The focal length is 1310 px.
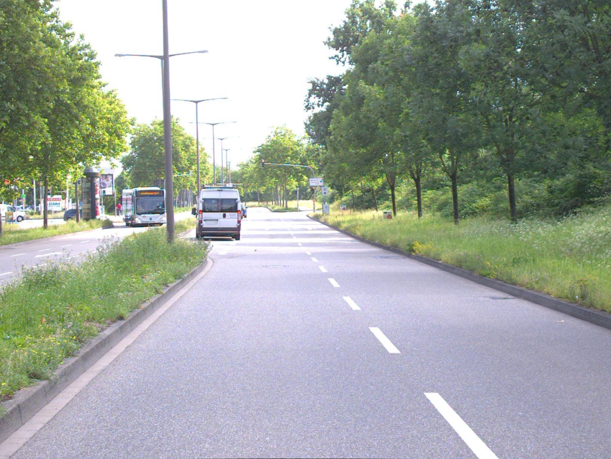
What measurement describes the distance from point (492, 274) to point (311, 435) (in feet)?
61.6

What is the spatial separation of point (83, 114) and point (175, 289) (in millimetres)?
50781

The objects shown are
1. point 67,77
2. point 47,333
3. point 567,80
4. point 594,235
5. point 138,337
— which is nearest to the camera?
point 47,333

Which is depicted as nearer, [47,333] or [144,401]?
[144,401]

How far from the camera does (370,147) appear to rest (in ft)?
263

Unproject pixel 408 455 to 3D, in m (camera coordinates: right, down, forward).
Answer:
(0.64, 1.40, 8.17)

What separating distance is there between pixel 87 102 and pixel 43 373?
61.8 metres

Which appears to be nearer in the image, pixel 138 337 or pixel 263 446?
pixel 263 446

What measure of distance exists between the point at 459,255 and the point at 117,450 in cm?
2605

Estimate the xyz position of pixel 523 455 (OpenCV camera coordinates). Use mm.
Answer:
(1368, 1407, 8223)

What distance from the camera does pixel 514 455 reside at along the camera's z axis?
820cm

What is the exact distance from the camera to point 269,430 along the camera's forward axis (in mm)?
9069

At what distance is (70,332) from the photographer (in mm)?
13564

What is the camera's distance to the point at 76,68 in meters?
59.2

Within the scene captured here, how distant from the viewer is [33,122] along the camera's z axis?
2740 inches

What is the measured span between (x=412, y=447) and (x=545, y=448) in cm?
85

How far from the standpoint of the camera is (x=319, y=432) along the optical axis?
900 centimetres

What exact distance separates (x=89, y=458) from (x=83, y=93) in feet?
210

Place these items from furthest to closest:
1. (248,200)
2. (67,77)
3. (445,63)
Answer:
(248,200)
(67,77)
(445,63)

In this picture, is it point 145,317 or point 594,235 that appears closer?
point 145,317

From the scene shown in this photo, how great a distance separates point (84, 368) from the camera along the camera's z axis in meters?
11.5

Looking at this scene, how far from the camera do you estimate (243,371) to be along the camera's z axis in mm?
12124

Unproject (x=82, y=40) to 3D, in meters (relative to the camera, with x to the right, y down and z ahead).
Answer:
(-12.11, -10.20, 70.93)
